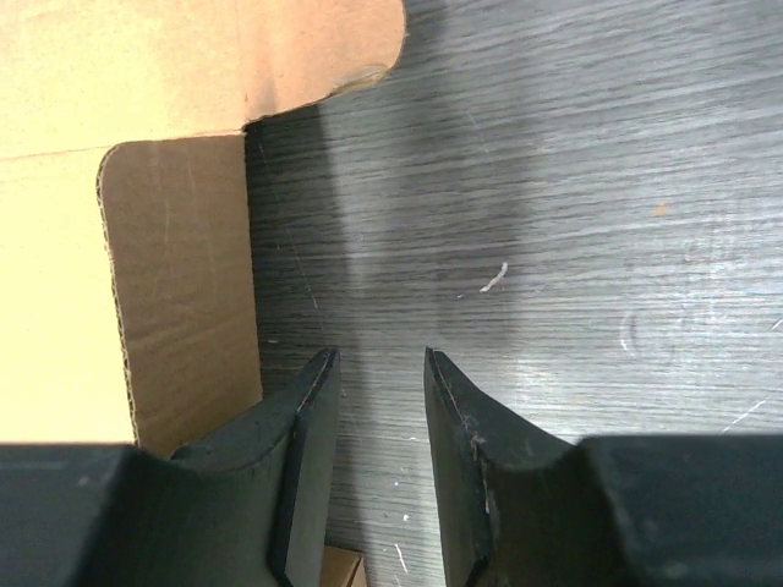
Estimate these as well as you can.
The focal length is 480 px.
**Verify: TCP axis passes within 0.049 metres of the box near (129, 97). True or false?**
False.

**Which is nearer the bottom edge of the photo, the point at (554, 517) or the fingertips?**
The point at (554, 517).

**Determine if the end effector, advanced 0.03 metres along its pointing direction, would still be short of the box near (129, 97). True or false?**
True.

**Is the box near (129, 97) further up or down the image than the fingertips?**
Up.

